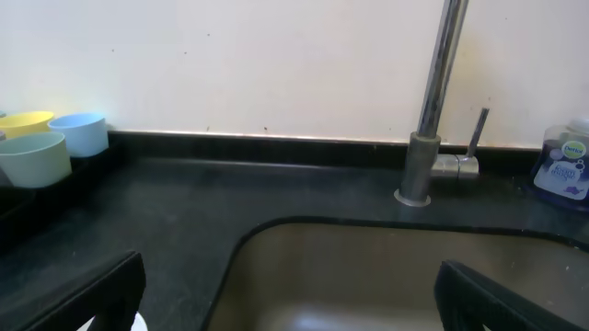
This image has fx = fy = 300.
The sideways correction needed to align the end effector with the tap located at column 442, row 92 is 171 mm to the right.
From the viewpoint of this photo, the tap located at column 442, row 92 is 354 mm away.
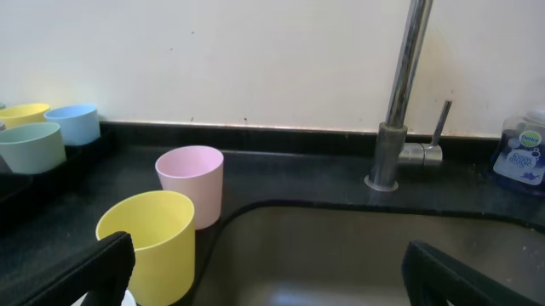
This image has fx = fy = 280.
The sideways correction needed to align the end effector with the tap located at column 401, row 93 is 163 mm to the right.
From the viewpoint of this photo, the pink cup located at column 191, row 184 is 294 mm away.
